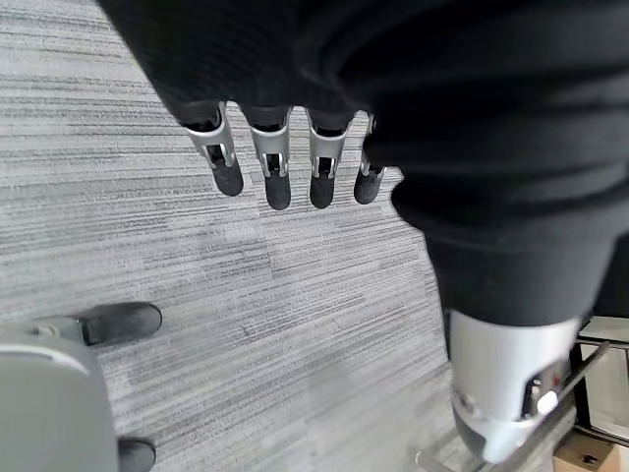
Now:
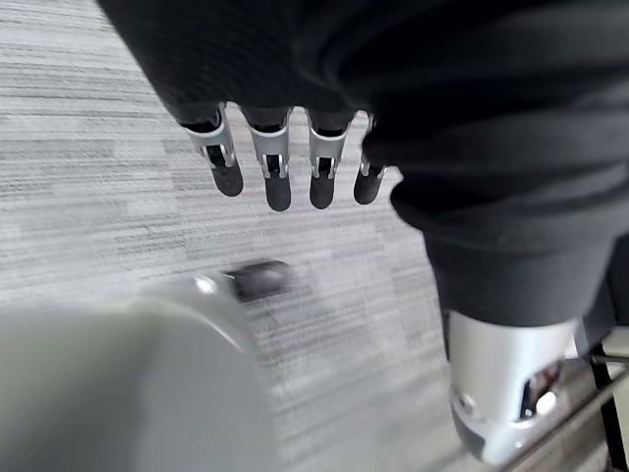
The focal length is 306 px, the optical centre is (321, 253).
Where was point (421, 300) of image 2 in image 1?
hidden
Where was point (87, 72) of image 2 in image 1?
hidden
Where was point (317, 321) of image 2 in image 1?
[371, 324]
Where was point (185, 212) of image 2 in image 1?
[270, 237]
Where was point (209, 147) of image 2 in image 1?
on the gripper
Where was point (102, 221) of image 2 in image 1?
[206, 249]
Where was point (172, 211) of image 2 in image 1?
[260, 237]
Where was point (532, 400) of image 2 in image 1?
on the gripper
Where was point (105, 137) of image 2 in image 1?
[203, 171]
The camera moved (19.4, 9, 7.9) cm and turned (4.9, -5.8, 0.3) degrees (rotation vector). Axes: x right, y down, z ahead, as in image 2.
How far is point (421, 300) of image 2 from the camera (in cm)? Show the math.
Match in image 1: hidden, so can't triangulate
Depth by eye: about 71.6 cm
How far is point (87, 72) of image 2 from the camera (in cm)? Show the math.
Match in image 1: hidden, so can't triangulate
Depth by eye: about 49.6 cm
